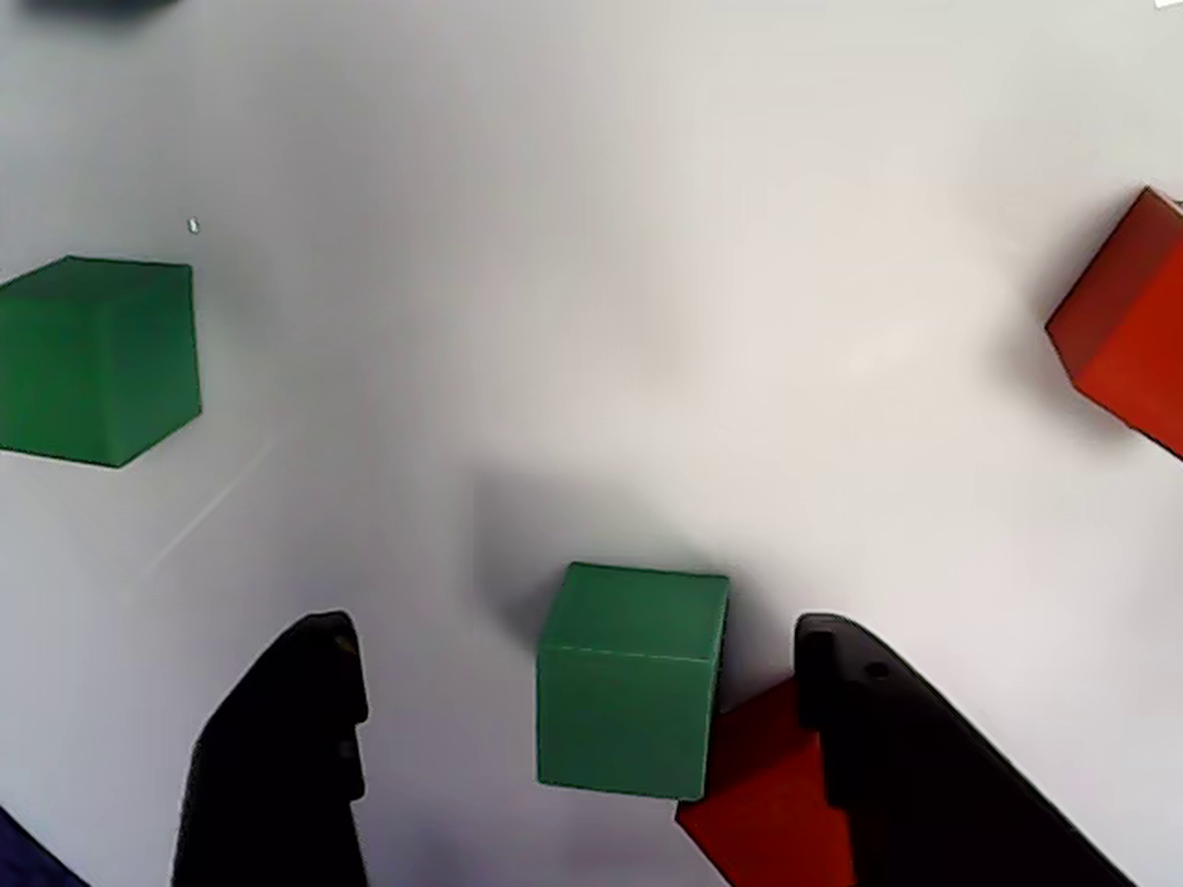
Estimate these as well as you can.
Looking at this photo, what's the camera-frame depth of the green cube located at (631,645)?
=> 11.8 cm
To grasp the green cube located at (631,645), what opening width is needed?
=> 2.1 cm
